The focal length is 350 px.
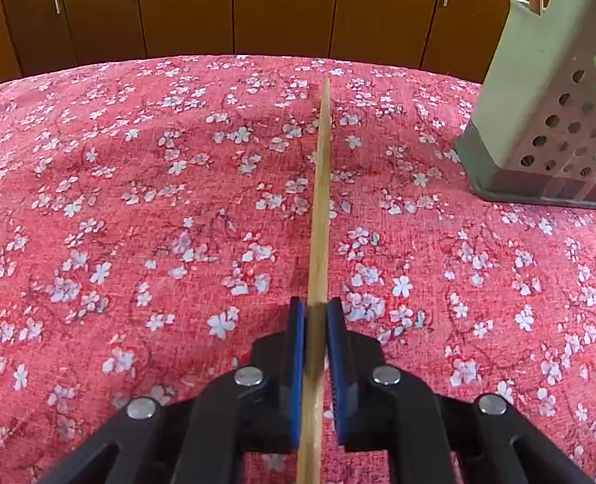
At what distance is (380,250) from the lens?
0.151 metres

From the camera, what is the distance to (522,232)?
161mm

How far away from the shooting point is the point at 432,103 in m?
0.228

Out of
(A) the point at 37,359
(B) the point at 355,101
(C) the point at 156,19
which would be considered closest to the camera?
(A) the point at 37,359

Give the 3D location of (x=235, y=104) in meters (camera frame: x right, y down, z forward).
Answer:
(-0.042, -0.090, 0.213)

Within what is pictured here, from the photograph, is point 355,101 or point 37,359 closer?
point 37,359

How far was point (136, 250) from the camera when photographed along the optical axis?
14.3 centimetres

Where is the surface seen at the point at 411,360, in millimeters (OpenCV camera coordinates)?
(43, 45, 121)

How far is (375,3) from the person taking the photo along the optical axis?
1030mm

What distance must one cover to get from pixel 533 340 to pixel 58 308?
8.27 inches

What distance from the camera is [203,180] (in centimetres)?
17.0

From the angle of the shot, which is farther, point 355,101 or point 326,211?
point 355,101

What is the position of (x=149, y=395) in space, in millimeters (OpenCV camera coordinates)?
(-53, 55, 107)

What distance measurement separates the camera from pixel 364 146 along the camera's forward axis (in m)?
0.193

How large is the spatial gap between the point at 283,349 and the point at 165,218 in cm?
9.5

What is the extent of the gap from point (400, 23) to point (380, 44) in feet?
0.404

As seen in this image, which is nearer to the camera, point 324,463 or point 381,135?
point 324,463

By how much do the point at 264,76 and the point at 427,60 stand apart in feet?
4.202

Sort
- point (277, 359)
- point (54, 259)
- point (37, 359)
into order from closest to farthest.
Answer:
point (277, 359)
point (37, 359)
point (54, 259)

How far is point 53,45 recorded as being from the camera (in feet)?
3.599

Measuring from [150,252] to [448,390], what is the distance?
13.5 cm

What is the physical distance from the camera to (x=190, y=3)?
1035mm

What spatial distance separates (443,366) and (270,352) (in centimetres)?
7.3
